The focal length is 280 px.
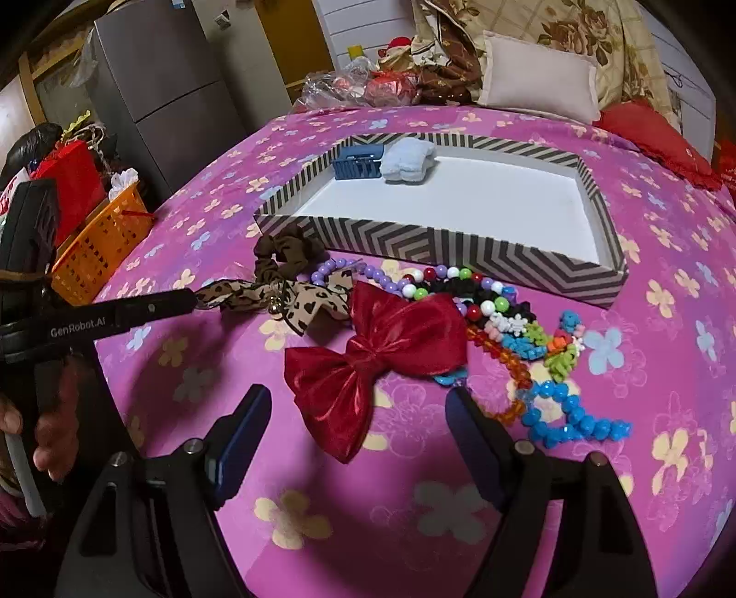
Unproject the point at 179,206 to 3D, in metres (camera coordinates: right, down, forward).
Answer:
(-0.396, -0.244, 0.512)

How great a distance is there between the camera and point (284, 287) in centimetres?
20.0

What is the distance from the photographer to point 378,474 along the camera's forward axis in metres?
0.129

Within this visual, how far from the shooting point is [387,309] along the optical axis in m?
0.164

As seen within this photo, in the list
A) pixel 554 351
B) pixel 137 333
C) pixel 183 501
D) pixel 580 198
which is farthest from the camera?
pixel 137 333

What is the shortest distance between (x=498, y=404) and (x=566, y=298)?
98 millimetres

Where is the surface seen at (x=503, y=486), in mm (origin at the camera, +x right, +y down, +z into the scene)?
(42, 49, 61)

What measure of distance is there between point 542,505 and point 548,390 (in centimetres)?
9.9

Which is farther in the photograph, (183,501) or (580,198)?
(580,198)

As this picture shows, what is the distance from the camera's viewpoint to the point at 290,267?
20.4 centimetres

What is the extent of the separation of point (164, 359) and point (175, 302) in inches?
3.92

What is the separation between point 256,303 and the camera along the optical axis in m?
0.217

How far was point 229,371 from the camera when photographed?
195 mm

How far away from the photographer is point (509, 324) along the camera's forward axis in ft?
0.480

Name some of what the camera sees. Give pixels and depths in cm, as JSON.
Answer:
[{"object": "beads", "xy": [502, 313], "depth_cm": 15.3}, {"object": "red bow", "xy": [375, 352], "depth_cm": 15.4}, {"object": "striped tray", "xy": [460, 251], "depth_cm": 18.1}]

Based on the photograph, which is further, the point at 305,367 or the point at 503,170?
the point at 503,170

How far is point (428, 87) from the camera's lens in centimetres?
66.8

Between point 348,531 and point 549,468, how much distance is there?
0.344 ft
